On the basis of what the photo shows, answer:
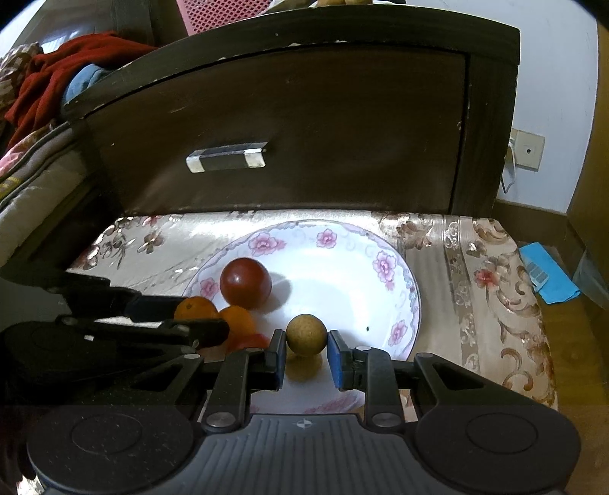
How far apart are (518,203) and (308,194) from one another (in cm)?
61.1

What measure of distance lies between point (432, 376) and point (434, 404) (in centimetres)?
1.1

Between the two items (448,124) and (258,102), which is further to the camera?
(258,102)

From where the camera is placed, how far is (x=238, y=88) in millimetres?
210

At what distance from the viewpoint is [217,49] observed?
0.182 m

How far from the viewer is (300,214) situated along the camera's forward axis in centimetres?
28.8

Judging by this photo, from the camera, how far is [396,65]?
16.8 cm

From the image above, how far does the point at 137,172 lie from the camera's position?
0.303 metres

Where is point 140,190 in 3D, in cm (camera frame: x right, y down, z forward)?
(-22.5, -10.6, 32.4)

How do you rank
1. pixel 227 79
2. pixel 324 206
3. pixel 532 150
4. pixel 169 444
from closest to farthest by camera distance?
pixel 169 444
pixel 227 79
pixel 324 206
pixel 532 150

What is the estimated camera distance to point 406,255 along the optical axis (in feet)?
0.784

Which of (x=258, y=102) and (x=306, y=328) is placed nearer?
(x=306, y=328)

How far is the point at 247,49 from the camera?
17.9cm

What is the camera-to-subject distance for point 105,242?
0.337 metres

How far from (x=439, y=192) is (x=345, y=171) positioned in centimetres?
9.1

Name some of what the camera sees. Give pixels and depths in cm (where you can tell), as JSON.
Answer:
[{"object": "tan fruit", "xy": [306, 335], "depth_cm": 13.1}, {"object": "clothing", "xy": [50, 80]}]

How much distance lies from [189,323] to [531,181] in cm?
75.8

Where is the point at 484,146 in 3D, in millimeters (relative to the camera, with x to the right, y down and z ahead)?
(154, -106, 191)
